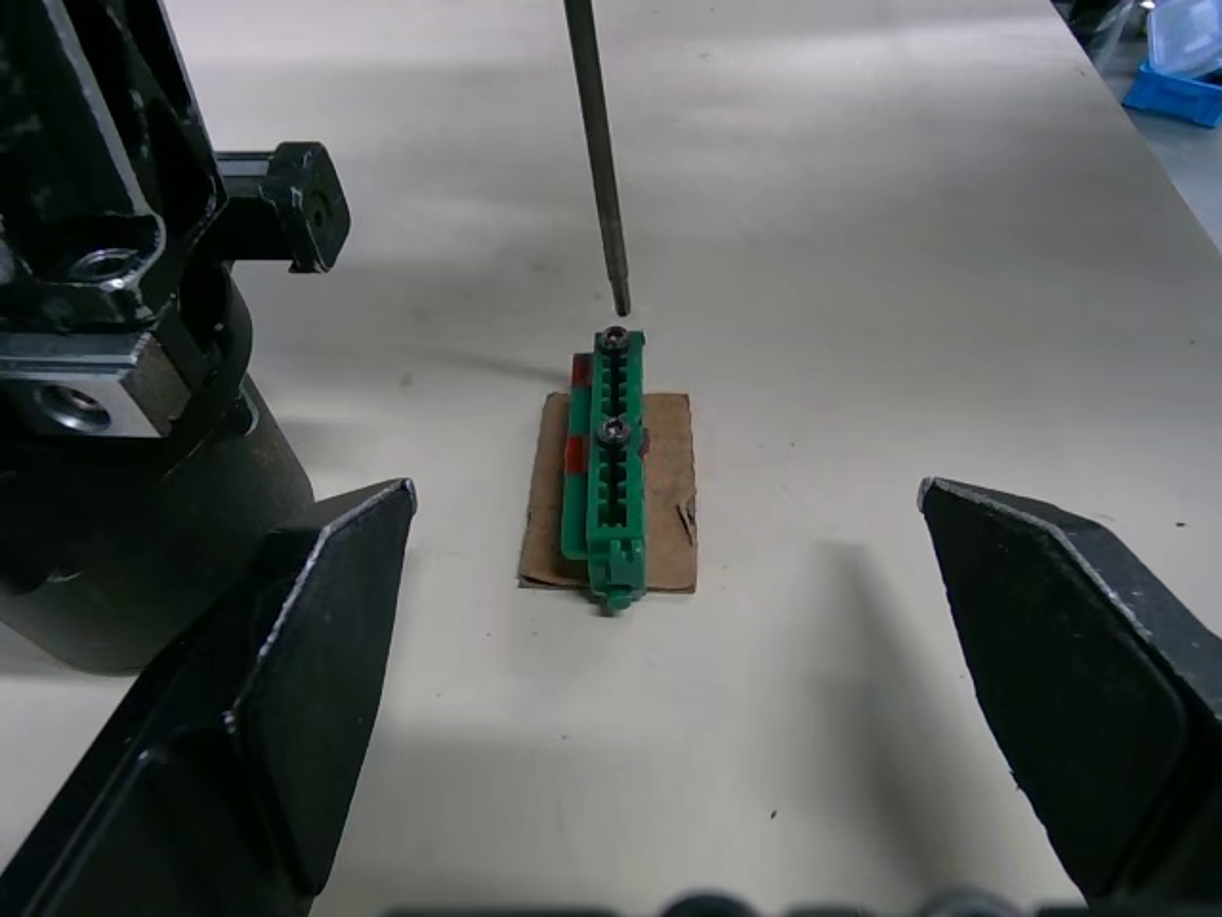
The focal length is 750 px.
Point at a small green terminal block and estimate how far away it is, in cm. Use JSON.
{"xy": [608, 440], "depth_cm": 11.3}
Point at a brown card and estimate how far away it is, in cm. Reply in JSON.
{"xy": [669, 411], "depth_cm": 13.2}
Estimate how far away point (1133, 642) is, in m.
0.062
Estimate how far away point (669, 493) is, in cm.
12.1
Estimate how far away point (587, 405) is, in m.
0.126
